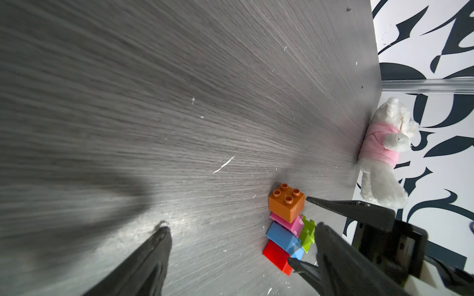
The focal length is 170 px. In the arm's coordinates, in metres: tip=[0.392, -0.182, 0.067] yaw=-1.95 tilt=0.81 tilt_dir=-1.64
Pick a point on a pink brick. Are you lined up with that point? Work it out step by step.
Pink brick: at (295, 226)
Where the gripper would land, going straight down: (195, 202)
Gap right in the image ≈ 0.110 m
Gap up in the image ≈ -0.066 m
Image right, in the arm's axes = (cos(yaw), sin(yaw)) = (cos(-1.95), sin(-1.95)) = (-0.370, -0.929)
Image up, in the arm's axes = (-sin(yaw), cos(yaw)) = (0.929, -0.370)
Move = gap right · image right + gap up · image up = 0.110 · (-0.370, -0.929) + (-0.066) · (0.929, -0.370) = (-0.102, -0.078) m
New position = tip + move = (0.392, -0.182) + (-0.102, -0.078) = (0.290, -0.260) m
Length of the move = √((-0.102)² + (-0.078)²) = 0.128 m
Lined up (within 0.02 m)? 0.128 ≥ 0.02, so no
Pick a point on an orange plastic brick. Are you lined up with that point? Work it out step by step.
Orange plastic brick: at (285, 198)
Where the gripper would land, going straight down: (195, 202)
Gap right in the image ≈ 0.098 m
Gap up in the image ≈ -0.029 m, after correcting for the viewing angle (in raw pixels, the point is above the landing spot)
Image right, in the arm's axes = (cos(yaw), sin(yaw)) = (cos(-1.95), sin(-1.95)) = (-0.370, -0.929)
Image up, in the arm's axes = (-sin(yaw), cos(yaw)) = (0.929, -0.370)
Move = gap right · image right + gap up · image up = 0.098 · (-0.370, -0.929) + (-0.029) · (0.929, -0.370) = (-0.063, -0.080) m
New position = tip + move = (0.392, -0.182) + (-0.063, -0.080) = (0.329, -0.262) m
Length of the move = √((-0.063)² + (-0.080)²) = 0.102 m
Lined up (within 0.02 m)? 0.102 ≥ 0.02, so no
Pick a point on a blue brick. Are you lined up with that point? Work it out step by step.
Blue brick: at (279, 234)
Where the gripper would land, going straight down: (195, 202)
Gap right in the image ≈ 0.101 m
Gap up in the image ≈ -0.081 m
Image right, in the arm's axes = (cos(yaw), sin(yaw)) = (cos(-1.95), sin(-1.95)) = (-0.370, -0.929)
Image up, in the arm's axes = (-sin(yaw), cos(yaw)) = (0.929, -0.370)
Move = gap right · image right + gap up · image up = 0.101 · (-0.370, -0.929) + (-0.081) · (0.929, -0.370) = (-0.113, -0.064) m
New position = tip + move = (0.392, -0.182) + (-0.113, -0.064) = (0.279, -0.246) m
Length of the move = √((-0.113)² + (-0.064)²) = 0.130 m
Lined up (within 0.02 m)? 0.130 ≥ 0.02, so no
